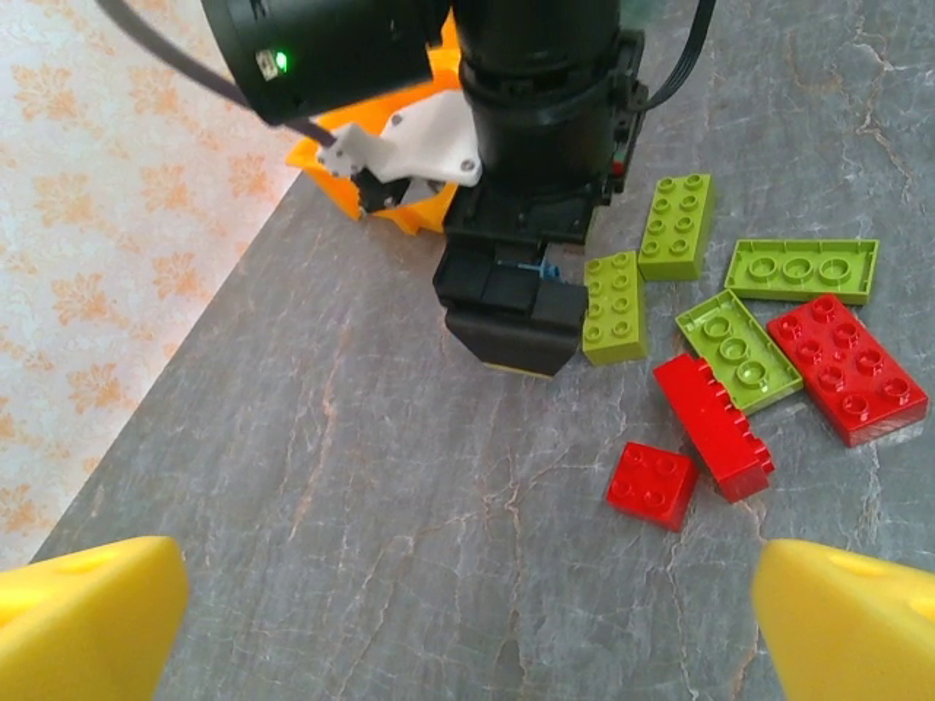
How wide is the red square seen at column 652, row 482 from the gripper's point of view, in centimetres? approximately 3.6 cm
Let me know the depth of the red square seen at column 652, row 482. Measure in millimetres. approximately 265 mm
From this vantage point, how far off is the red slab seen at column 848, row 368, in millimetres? approximately 247 mm
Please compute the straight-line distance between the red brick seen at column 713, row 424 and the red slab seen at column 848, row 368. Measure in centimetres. approximately 6.2 cm
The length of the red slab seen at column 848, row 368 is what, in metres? approximately 0.067 m
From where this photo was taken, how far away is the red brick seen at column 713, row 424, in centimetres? approximately 25.2 cm
